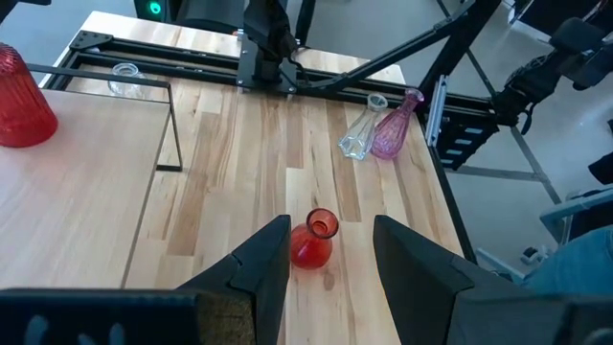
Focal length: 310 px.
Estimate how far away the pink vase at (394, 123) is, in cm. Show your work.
True span ~ 14.9 cm
Opposite edges: (379, 157), (411, 88)
Span in pixels = sqrt((411 - 379)**2 + (157 - 88)**2) = 76 px
Depth = focal length * true span / span in pixels = 310 * 14.9 / 76 = 60.8 cm
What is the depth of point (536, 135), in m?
2.390
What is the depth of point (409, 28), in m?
2.920
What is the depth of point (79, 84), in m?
0.572
